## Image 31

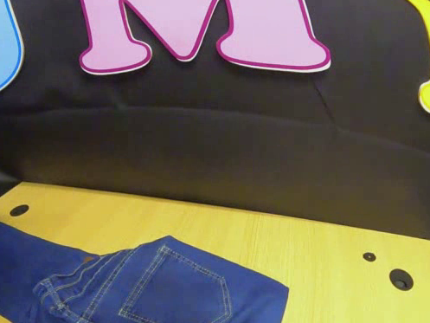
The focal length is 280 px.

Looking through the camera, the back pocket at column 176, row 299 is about 0.29m away.
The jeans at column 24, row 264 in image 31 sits 0.39m from the camera.
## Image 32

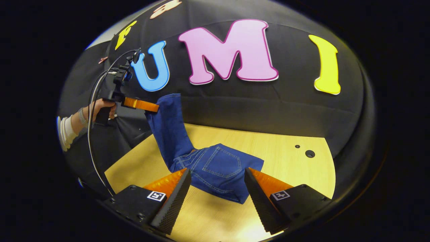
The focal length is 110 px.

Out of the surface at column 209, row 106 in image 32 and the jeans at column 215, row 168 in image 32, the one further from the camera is the surface at column 209, row 106 in image 32.
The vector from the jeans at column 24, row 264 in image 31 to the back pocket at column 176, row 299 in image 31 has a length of 0.32m.
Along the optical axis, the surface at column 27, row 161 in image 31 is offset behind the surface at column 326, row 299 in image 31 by 0.28m.
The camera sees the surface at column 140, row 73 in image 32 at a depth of 0.53m.
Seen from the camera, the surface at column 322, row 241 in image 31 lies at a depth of 0.48m.
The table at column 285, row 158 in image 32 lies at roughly 0.36m from the camera.
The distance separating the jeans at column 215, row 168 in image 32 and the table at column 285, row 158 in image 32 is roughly 0.30m.
